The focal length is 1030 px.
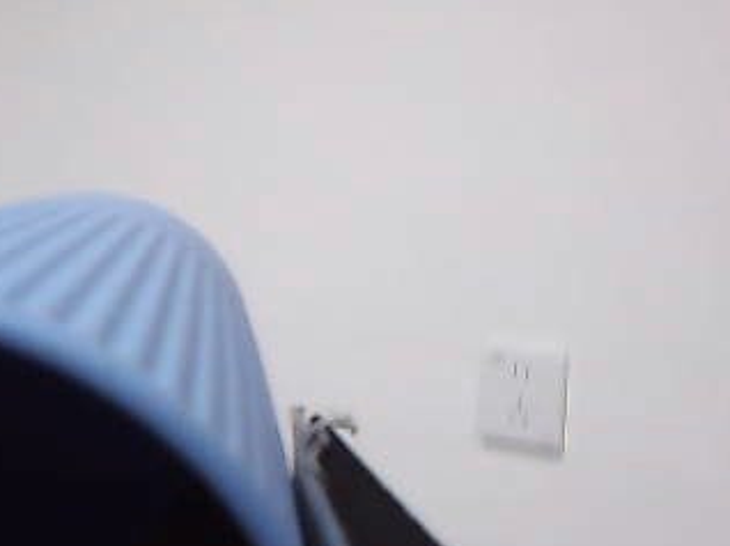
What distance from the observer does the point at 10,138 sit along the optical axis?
1256 mm

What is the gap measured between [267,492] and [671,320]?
2.847 feet

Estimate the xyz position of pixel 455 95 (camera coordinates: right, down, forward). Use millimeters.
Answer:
(88, -174, 1016)

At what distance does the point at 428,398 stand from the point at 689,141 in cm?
33.8

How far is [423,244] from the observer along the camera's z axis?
1.024m

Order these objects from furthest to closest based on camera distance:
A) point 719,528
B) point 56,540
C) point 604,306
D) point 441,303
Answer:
point 441,303
point 604,306
point 719,528
point 56,540

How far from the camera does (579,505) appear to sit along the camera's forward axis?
944mm

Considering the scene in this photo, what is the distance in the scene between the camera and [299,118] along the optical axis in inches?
42.79

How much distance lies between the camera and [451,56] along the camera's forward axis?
102.0cm

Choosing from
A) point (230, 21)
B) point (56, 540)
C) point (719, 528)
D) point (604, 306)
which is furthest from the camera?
point (230, 21)

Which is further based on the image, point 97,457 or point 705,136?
point 705,136

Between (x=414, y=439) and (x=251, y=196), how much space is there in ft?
1.023

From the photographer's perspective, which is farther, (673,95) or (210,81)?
(210,81)

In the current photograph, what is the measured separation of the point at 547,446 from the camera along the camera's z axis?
96.8cm

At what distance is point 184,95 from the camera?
1147 mm

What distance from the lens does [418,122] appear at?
3.381 ft

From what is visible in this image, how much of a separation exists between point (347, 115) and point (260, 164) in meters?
0.113

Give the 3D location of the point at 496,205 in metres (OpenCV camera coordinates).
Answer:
(0.125, -0.065, 0.992)

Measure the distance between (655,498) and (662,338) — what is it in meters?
0.137

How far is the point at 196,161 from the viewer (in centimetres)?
113.9

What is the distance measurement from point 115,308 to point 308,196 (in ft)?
3.230

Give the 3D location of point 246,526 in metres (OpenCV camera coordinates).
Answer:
(-0.010, 0.021, 0.085)

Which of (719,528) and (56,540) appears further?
(719,528)
